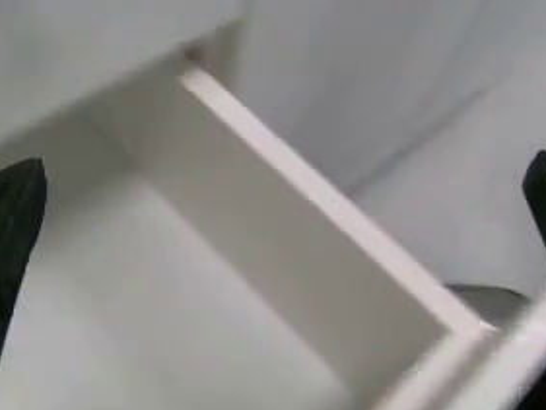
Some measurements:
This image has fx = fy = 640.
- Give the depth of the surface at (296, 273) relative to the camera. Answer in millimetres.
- Approximately 429 millimetres
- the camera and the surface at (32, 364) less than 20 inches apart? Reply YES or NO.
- YES
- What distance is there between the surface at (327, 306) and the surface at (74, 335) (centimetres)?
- Approximately 17.6 centimetres
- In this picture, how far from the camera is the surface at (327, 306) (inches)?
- Approximately 16.7 inches
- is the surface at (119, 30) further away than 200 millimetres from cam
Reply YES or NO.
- YES
